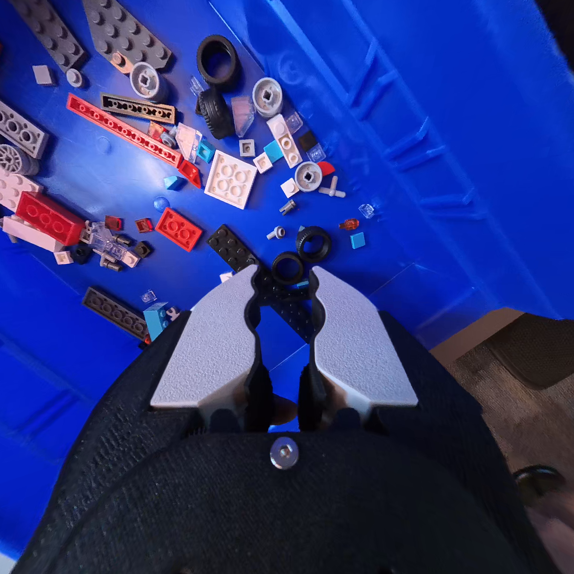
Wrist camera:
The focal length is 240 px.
<question>Taking 0.065 m as the threshold, is the surface at (27,22) beyond it from the camera? Return JSON.</question>
<answer>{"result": true}</answer>
<question>Taking 0.19 m as the threshold, is the surface at (153,89) beyond it from the camera? Return JSON.</question>
<answer>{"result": false}</answer>
<question>Taking 0.1 m as the threshold, is the surface at (117,413) beyond it from the camera? Return JSON.</question>
<answer>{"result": false}</answer>
<question>Taking 0.12 m as the threshold, is the surface at (428,365) beyond it from the camera? Return JSON.</question>
<answer>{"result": false}</answer>
<question>Taking 0.2 m as the threshold, is the surface at (560,346) beyond it from the camera? Return JSON.</question>
<answer>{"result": true}</answer>
<question>Taking 0.08 m as the threshold, is the surface at (44,337) beyond it from the camera? Return JSON.</question>
<answer>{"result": true}</answer>
<question>Depth to the surface at (317,174), please. Use meters. Return JSON.</question>
<answer>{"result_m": 0.129}</answer>
<question>How much distance lies between the surface at (317,174) and the surface at (44,337), point to point? Use meters. Return JSON.</question>
<answer>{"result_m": 0.180}</answer>
